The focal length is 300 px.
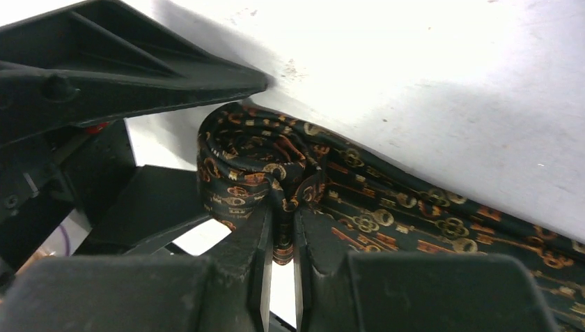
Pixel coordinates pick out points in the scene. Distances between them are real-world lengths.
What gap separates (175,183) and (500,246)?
170mm

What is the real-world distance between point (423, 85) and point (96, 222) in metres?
0.172

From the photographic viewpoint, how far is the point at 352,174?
0.145 meters

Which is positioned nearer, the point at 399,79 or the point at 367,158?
the point at 399,79

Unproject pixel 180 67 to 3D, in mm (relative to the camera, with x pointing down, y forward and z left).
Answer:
(-43, 130, 49)

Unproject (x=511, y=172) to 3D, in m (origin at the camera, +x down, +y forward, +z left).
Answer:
(0.003, 0.115, -0.084)

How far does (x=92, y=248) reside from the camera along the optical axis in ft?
0.478

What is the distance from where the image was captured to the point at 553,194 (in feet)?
0.369

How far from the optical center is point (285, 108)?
0.150 m

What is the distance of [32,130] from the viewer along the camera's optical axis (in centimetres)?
9.2

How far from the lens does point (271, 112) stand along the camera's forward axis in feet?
0.490

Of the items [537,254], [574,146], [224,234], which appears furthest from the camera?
[224,234]

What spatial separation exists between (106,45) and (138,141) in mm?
131

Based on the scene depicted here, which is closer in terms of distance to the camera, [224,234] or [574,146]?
[574,146]

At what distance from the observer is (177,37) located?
137 mm

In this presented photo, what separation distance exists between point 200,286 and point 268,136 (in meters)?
0.117

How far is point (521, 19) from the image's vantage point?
0.292ft

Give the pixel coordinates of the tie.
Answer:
(261, 167)
